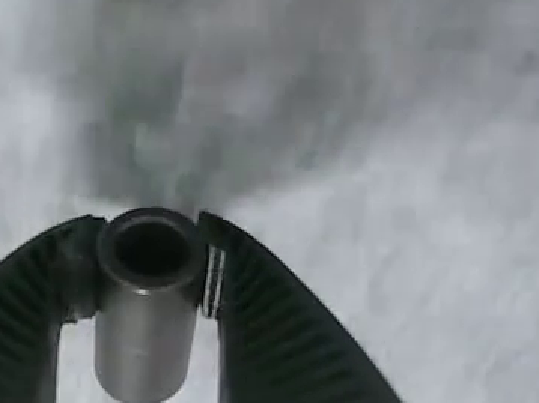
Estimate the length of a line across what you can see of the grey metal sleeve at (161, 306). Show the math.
Physical size ≈ 1.7 cm
Edge pixels: (98, 305), (196, 307)
Size in pixels = √((196 - 98)² + (307 - 305)²) = 98 px
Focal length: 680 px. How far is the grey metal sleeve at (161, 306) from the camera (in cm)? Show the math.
Depth = focal length · physical size / size in pixels = 680 · 1.7 / 98 = 11.8 cm
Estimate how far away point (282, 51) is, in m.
0.12
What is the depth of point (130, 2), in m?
0.11
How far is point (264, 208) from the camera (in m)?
0.13
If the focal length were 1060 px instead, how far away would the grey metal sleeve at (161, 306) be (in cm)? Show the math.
Depth = focal length · physical size / size in pixels = 1060 · 1.7 / 98 = 18.4 cm
